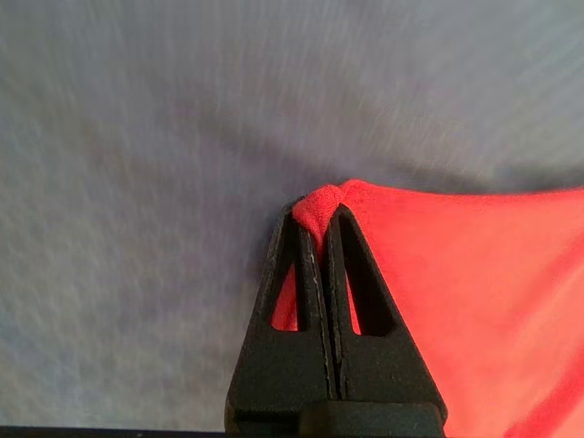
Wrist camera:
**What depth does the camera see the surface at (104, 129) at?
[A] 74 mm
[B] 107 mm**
B

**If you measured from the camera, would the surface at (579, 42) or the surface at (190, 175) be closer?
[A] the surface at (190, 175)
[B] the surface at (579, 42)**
A

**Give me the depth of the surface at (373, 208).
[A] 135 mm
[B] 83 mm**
A

